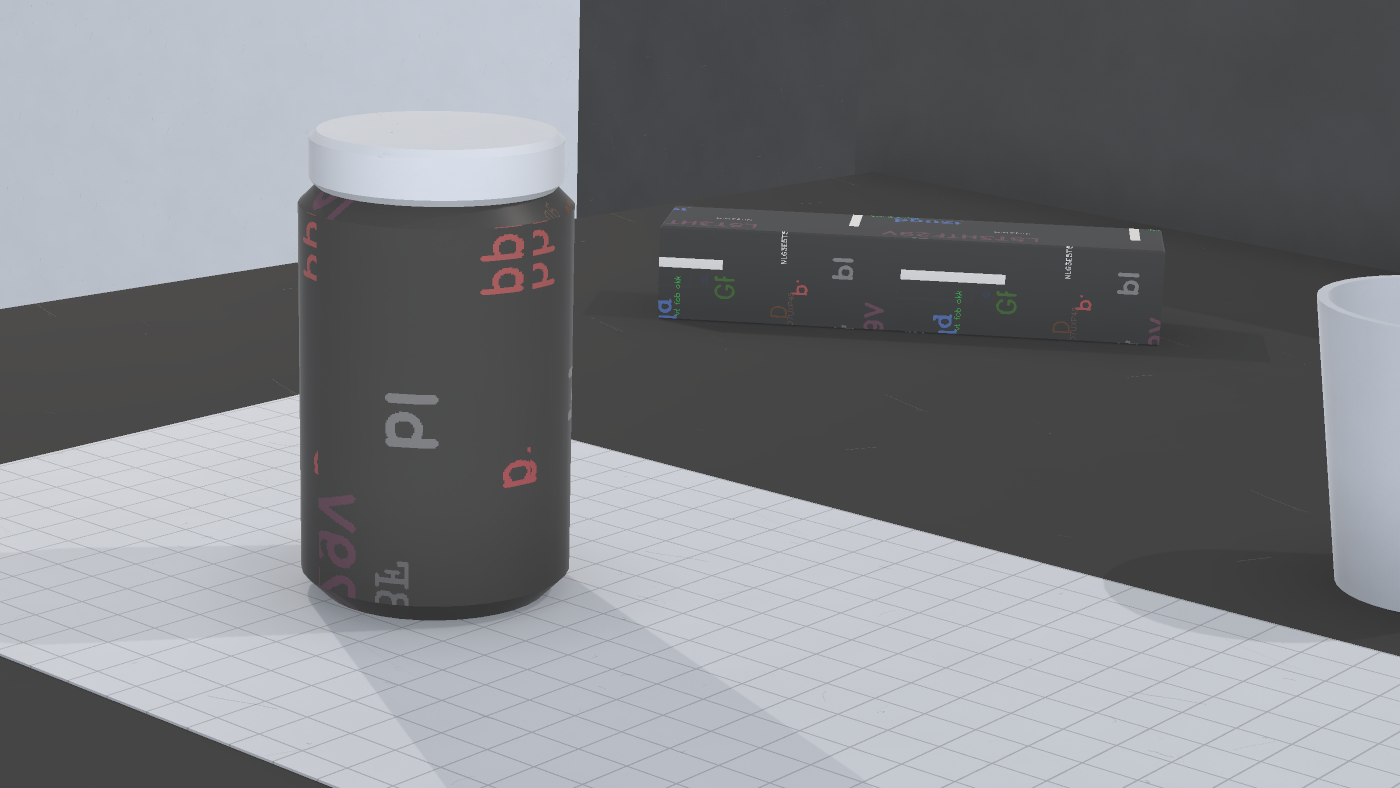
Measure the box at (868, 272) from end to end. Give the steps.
Actual size ≈ 19.8 cm
Edges: (659, 261), (1162, 288)
Apparent size = √((1162 − 659)² + (288 − 261)²) = 504 px
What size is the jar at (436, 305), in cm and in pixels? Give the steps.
Actual size ≈ 13.9 cm
Edges: (436, 111), (436, 619)
Apparent size = 619 − 111 = 508 px
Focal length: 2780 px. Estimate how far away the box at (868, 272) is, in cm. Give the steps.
Depth = focal length × actual size ÷ apparent size = 2780 × 19.8 ÷ 504 = 109.2 cm
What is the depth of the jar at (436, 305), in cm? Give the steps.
Depth = focal length × actual size ÷ apparent size = 2780 × 13.9 ÷ 508 = 76.1 cm
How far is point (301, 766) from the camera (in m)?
0.65
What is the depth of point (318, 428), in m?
0.75
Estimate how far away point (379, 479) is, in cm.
73.8
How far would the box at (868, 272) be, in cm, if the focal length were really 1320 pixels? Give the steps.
Depth = focal length × actual size ÷ apparent size = 1320 × 19.8 ÷ 504 = 51.9 cm
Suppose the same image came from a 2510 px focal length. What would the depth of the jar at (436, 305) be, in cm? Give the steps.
Depth = focal length × actual size ÷ apparent size = 2510 × 13.9 ÷ 508 = 68.7 cm
